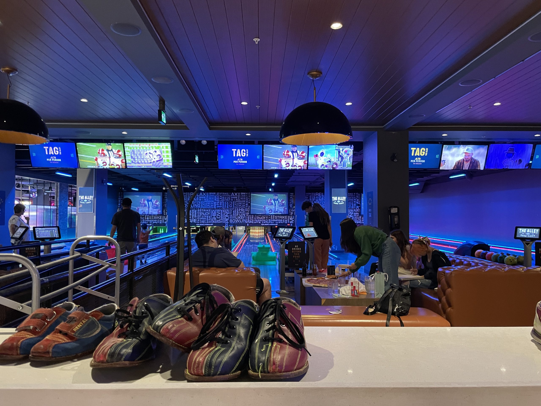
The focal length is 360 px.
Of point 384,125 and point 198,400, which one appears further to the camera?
point 384,125

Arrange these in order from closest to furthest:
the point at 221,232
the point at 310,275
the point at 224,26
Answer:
1. the point at 224,26
2. the point at 310,275
3. the point at 221,232

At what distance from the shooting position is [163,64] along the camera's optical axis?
3.90m

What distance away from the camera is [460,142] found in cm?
795

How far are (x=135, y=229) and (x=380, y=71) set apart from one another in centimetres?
517

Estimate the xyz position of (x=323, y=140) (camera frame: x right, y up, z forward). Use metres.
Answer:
(0.64, 0.76, 4.35)

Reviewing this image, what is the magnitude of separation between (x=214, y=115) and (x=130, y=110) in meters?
1.39

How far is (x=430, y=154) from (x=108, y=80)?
20.0ft

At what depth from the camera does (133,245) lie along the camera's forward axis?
6.97m

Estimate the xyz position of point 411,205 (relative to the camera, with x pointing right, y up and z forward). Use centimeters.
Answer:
(844, -16, 2134)

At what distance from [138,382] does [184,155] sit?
7.16 m

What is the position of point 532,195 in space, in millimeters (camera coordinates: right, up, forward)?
(8044, 230, 10984)

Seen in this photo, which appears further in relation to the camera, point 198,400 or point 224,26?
point 224,26

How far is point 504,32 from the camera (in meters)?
3.42

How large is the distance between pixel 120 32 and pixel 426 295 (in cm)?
437

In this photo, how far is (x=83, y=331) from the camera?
84cm

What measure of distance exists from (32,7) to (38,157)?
4.97 metres

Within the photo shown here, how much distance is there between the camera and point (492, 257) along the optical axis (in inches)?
267

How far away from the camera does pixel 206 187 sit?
22.4m

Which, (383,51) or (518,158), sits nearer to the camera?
(383,51)

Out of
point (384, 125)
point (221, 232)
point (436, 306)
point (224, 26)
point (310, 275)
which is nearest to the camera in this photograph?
point (224, 26)

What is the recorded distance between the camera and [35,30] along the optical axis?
3.37m

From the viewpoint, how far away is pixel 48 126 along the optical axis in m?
6.72
